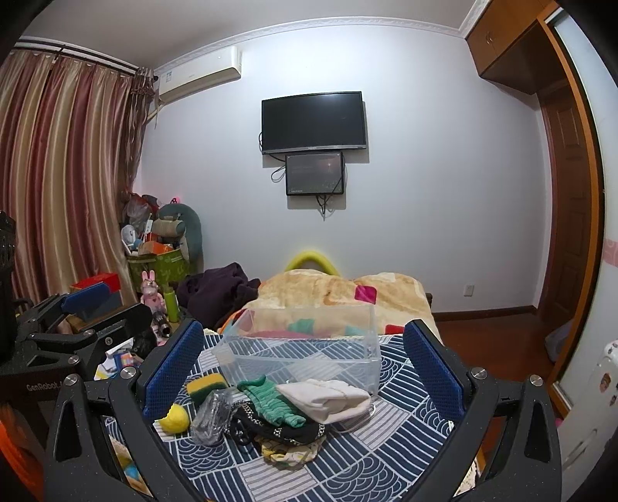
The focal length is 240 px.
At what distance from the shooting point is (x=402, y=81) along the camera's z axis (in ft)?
4.19

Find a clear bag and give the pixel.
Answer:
(210, 416)

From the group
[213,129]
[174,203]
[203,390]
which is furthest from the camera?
[174,203]

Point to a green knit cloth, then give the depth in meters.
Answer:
(270, 402), 0.243 meters

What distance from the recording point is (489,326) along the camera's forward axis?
4.612 ft

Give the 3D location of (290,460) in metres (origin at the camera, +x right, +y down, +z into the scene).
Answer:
(-0.013, 0.221, 0.189)

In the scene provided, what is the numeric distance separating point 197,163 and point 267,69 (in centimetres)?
96.1

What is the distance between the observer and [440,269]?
154.3 centimetres

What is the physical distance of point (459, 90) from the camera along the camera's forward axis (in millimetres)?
1186

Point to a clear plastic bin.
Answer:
[363,366]

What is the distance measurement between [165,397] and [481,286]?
2.06 meters

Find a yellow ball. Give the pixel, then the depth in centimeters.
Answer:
[176, 417], 23.9 centimeters

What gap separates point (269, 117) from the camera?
146.9cm

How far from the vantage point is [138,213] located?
1684 mm

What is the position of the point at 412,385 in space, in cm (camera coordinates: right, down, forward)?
(16.2, 19.0, 28.6)

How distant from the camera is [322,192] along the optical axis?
151.9cm

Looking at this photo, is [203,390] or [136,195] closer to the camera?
[203,390]

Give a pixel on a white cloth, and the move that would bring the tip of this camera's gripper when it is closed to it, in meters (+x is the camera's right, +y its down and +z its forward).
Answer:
(328, 396), offset (0.029, 0.121, 0.108)

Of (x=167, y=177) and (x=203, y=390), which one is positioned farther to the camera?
(x=167, y=177)

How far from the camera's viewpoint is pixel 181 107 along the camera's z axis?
1634mm

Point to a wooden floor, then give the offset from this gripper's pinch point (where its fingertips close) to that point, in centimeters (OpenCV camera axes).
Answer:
(494,347), offset (132.5, 59.2, 102.9)

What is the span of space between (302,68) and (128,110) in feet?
5.22

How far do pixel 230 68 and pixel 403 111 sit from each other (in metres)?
1.34
